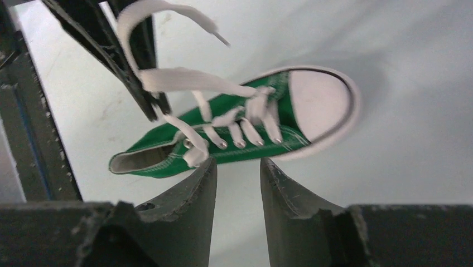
The axial distance from the jaws to the shoe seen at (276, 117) is 7.4 centimetres.
In this image, the shoe sits on the gripper's right.
